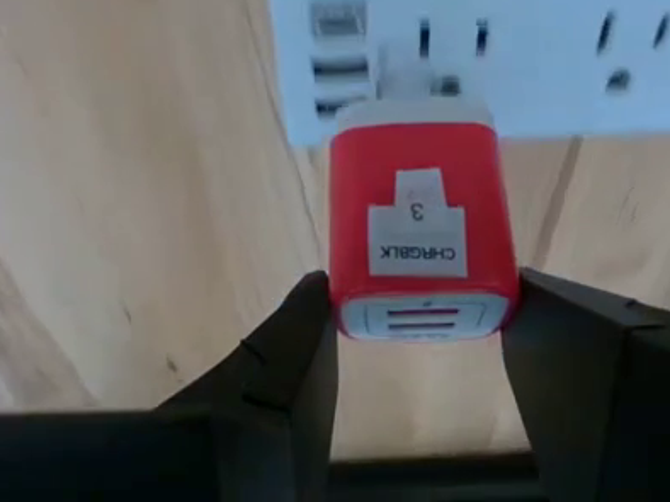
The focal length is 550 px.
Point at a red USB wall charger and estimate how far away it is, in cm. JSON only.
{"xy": [419, 230], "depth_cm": 8.8}
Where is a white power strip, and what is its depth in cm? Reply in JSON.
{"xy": [572, 34], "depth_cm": 12.3}
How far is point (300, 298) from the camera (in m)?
0.089
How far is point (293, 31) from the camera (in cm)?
11.9
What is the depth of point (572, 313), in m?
0.076
